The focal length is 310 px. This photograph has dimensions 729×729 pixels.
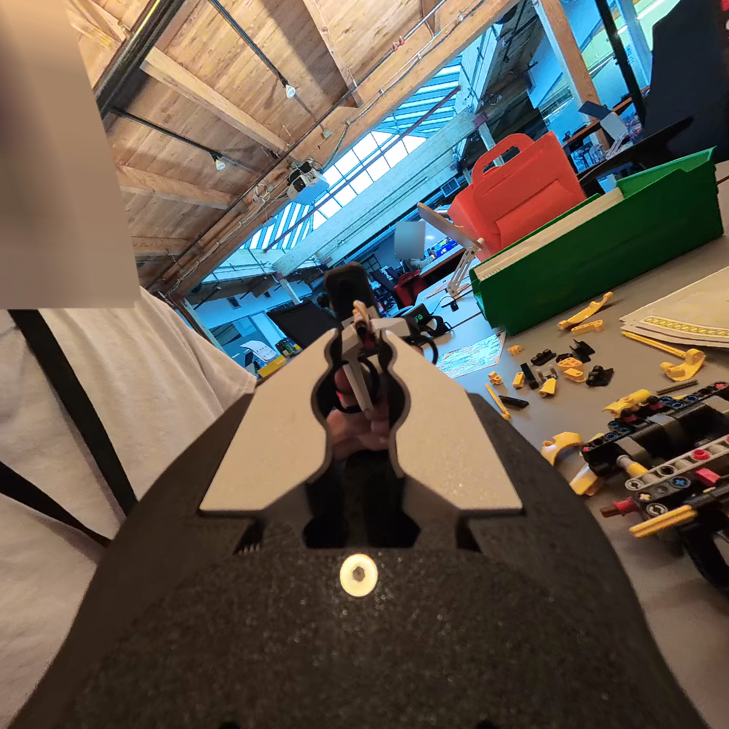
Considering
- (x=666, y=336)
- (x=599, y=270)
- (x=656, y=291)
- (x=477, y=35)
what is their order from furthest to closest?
(x=477, y=35)
(x=599, y=270)
(x=656, y=291)
(x=666, y=336)

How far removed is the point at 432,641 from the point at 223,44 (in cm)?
432.2

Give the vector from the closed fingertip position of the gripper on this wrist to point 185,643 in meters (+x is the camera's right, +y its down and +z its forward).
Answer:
(-0.024, 0.054, -0.110)

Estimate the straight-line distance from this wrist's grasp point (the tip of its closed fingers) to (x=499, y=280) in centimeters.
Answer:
36.5

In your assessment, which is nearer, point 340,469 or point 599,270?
point 340,469

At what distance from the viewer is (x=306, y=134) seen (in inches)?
171.48

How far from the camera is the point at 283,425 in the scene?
0.083 m

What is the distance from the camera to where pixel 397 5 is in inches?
143.08

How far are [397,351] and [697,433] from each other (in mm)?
188

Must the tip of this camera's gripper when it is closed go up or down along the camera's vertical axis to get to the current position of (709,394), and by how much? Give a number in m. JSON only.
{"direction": "down", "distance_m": 0.033}

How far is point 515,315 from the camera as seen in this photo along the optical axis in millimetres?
459

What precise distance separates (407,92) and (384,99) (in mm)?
335

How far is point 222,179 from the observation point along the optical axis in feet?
15.093

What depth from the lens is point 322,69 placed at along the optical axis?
380.7 centimetres

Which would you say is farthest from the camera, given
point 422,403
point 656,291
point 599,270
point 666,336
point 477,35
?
point 477,35

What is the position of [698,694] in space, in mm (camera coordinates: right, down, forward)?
(118, 116, 108)

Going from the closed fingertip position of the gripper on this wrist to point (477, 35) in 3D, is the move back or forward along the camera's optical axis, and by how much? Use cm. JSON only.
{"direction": "forward", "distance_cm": 390.5}

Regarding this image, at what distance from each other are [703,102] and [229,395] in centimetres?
139.5

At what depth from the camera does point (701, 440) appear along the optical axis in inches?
6.78

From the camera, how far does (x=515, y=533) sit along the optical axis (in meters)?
0.059

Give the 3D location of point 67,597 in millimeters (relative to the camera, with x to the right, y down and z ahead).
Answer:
(-175, 138, 180)

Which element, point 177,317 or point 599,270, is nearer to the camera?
point 177,317

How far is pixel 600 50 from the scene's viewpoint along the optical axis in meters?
4.555

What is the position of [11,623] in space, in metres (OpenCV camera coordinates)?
(-0.186, 0.136, 0.161)

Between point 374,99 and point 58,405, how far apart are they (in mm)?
5643

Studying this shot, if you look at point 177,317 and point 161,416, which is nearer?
point 161,416

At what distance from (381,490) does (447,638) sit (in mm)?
255
